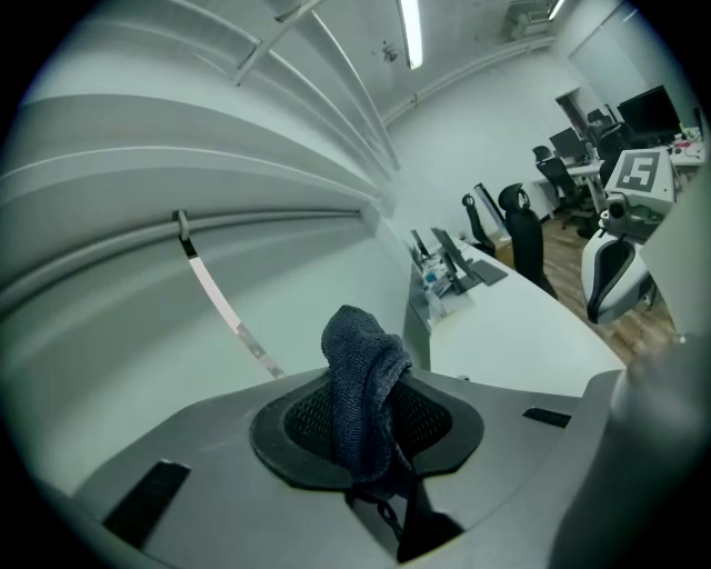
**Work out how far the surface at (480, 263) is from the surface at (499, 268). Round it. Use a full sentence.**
A straight line from the surface at (480, 263) to the surface at (499, 268) would be 0.22 metres long.

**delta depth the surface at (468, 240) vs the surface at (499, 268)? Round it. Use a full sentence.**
The surface at (468, 240) is farther from the camera than the surface at (499, 268) by 1.46 metres.

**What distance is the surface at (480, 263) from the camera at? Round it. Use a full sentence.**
Judging by eye, the surface at (480, 263) is 1.12 metres from the camera.

